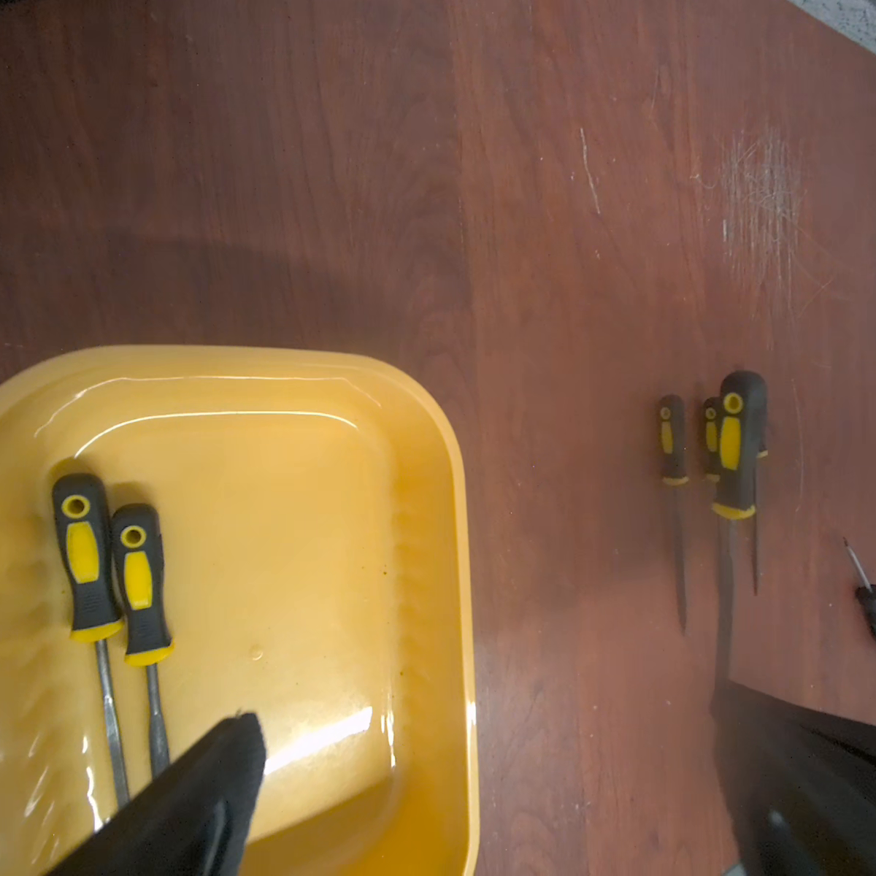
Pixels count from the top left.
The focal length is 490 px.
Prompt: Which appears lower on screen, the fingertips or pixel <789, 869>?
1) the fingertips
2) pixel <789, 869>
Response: 2

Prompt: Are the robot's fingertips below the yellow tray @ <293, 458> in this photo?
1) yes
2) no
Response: 1

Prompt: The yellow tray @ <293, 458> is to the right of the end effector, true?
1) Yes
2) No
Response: 2

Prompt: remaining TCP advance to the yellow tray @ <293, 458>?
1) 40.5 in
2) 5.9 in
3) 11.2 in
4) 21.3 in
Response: 2

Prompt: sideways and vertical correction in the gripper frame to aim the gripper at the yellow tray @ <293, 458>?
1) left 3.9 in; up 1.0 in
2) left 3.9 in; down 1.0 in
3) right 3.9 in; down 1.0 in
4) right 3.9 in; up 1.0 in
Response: 2

